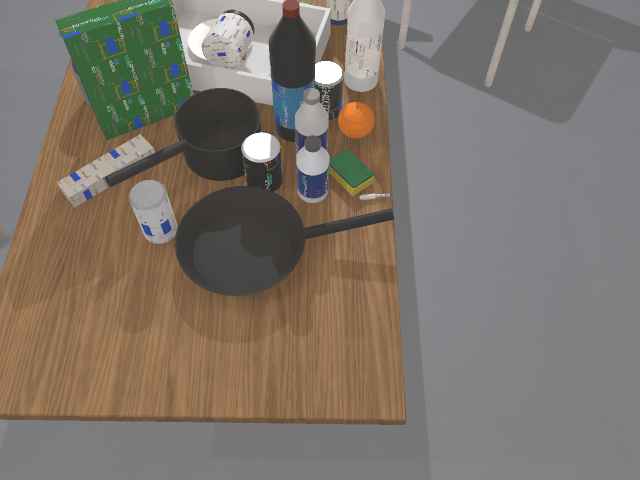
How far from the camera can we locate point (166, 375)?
1.062 meters

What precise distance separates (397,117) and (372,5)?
1.082 metres

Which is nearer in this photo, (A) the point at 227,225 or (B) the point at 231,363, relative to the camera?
(B) the point at 231,363

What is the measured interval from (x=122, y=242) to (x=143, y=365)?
25.8 cm

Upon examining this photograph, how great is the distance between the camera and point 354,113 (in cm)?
129.1

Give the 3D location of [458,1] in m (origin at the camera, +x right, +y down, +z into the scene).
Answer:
(0.588, -1.013, 2.665)

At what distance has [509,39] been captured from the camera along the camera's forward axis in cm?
254.0

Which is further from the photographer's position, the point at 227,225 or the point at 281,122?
the point at 281,122

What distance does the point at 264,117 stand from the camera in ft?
4.513

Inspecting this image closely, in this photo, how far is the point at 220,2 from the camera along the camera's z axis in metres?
1.512

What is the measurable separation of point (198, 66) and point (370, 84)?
380 mm

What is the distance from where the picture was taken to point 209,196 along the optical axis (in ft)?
3.962

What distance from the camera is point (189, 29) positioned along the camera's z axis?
59.92 inches

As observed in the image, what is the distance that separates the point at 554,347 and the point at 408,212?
0.616 metres

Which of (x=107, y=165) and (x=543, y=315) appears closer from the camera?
(x=107, y=165)

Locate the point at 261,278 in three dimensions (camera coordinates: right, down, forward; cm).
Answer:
(-10.8, 7.1, 115.8)

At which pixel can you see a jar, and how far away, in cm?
[228,39], 132.3 cm

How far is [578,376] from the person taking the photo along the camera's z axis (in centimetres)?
178.7

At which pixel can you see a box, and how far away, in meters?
(96, 170), 1.248 meters
